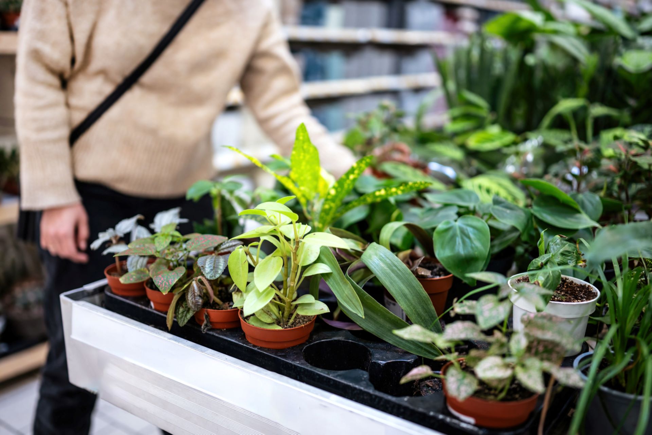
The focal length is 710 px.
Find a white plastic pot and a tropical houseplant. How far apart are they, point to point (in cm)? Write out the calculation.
White plastic pot: at (558, 310), depth ≈ 82.8 cm
Tropical houseplant: at (496, 363), depth ≈ 71.6 cm
Offset across the image ≈ 10.6 cm
Depth offset = 82.8 − 71.6 = 11.2 cm
Straight-line distance = √(offset across the image² + depth offset²) = √(10.6² + 11.2²) = 15.4 cm
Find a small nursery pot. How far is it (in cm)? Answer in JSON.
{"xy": [489, 409], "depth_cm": 72.2}
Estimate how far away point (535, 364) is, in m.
0.701
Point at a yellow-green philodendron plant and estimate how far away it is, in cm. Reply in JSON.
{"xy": [282, 269], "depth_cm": 90.4}
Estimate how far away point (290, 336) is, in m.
0.868
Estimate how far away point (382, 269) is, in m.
0.889
